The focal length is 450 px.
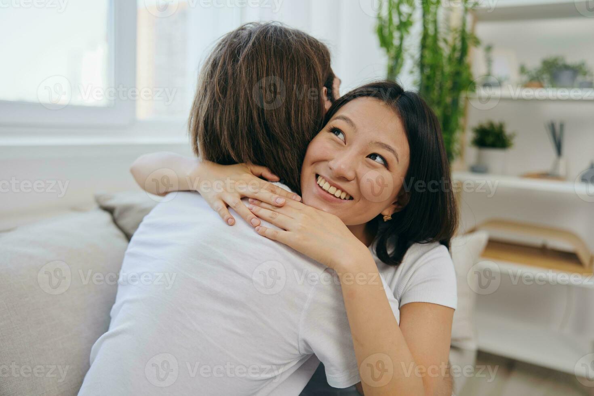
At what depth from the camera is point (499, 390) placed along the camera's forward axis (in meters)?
2.13

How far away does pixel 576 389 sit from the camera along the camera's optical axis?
2.14m

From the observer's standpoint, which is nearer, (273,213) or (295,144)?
(273,213)

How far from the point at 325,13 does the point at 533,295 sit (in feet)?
6.26

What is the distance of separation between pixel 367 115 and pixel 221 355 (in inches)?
21.5

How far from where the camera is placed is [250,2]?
1.83m

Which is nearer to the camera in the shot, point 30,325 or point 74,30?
point 30,325

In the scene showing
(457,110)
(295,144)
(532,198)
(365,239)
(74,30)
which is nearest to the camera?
(295,144)

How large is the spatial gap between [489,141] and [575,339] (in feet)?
3.57

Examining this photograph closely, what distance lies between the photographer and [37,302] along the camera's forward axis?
837mm

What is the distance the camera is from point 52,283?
88 cm

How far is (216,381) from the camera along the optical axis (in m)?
0.73

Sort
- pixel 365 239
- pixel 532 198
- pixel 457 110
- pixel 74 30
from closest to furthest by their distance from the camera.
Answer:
1. pixel 365 239
2. pixel 74 30
3. pixel 457 110
4. pixel 532 198

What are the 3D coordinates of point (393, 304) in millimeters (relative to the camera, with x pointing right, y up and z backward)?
(177, -196, -827)

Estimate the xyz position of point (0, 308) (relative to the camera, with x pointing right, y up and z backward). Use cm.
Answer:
(-52, -19, -79)

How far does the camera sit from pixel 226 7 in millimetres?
2053

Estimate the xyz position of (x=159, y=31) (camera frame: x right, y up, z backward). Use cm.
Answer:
(-63, 76, -206)

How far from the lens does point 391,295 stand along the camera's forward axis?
2.74 ft

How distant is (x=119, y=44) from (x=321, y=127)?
1.04 m

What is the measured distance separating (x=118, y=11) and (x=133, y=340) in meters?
1.34

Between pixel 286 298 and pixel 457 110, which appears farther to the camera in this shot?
pixel 457 110

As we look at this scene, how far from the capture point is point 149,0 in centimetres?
187

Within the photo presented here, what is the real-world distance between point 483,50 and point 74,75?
2006 millimetres
